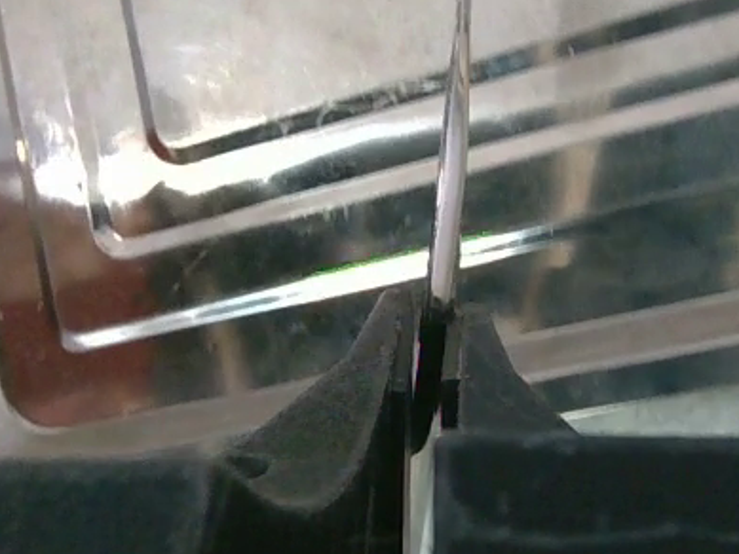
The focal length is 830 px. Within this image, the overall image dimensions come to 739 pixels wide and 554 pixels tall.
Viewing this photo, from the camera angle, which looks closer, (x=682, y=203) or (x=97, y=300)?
(x=682, y=203)

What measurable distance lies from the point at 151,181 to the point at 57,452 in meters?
0.08

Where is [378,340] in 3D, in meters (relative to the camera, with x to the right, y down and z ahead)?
(0.002, 0.009, 0.122)

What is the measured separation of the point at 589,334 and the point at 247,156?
103 mm

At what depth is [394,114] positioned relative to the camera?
212mm

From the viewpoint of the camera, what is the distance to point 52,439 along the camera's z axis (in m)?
0.26

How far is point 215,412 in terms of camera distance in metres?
0.24

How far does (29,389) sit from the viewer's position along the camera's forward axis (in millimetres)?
258

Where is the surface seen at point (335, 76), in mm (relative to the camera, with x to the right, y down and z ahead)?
(-9, -53, 217)

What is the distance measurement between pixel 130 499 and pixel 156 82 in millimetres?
218

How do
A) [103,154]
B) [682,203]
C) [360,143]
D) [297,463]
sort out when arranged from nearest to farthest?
1. [297,463]
2. [682,203]
3. [360,143]
4. [103,154]

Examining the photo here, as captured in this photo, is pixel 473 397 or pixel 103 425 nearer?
pixel 473 397

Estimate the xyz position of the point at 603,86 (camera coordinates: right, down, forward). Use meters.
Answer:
(0.057, -0.046, 0.193)

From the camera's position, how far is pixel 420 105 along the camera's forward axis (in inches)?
8.23

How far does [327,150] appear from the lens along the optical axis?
0.22 metres

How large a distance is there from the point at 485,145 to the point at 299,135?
5.1cm

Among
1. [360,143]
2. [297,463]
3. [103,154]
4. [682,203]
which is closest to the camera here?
[297,463]

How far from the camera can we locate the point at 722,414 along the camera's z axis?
188mm

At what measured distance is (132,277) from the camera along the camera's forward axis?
0.24m

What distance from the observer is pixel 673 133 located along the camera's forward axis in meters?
0.19

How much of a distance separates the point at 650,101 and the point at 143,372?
0.16 meters

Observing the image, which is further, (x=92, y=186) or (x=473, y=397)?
(x=92, y=186)

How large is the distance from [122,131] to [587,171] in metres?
0.13
